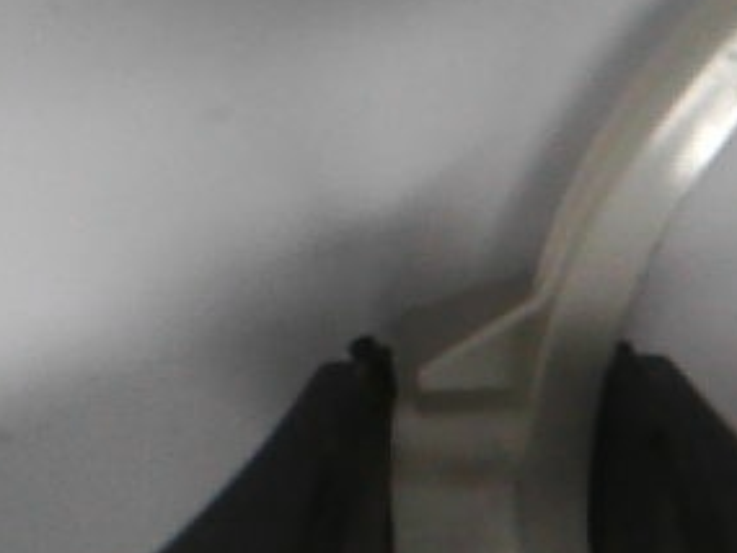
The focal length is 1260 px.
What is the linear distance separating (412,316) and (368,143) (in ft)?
0.061

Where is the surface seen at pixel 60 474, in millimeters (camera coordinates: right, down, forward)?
(-30, 19, 133)

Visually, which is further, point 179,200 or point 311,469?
point 179,200

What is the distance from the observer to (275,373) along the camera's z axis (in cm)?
13.2

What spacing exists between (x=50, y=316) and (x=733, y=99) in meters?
0.069

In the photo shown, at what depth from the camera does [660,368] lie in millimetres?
118

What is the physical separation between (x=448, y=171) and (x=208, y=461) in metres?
0.038

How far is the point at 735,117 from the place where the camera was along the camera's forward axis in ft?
0.377

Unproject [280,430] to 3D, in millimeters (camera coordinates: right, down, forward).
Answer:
(-7, 13, 109)

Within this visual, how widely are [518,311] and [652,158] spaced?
2.0cm

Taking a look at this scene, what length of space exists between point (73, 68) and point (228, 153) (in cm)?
1.7

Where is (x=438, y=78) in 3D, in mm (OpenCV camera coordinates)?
(7, -20, 126)

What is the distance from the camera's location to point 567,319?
0.391 ft

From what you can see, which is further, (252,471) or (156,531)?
(156,531)

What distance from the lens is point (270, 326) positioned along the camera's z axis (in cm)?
13.1

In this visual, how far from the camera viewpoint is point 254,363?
13.2cm

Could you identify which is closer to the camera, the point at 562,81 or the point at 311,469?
the point at 311,469

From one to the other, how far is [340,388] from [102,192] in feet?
0.102

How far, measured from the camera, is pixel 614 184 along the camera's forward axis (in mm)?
117

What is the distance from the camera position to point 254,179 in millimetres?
127

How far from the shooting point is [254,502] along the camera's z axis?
0.096 m
